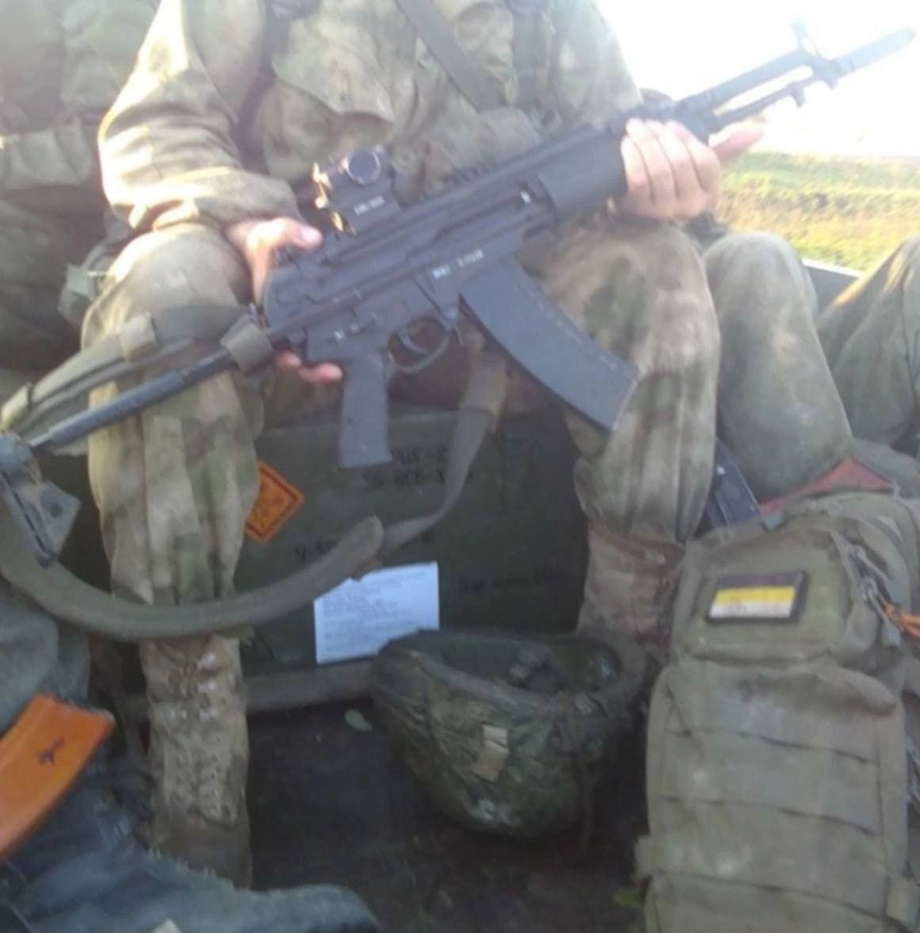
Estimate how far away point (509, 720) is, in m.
1.546
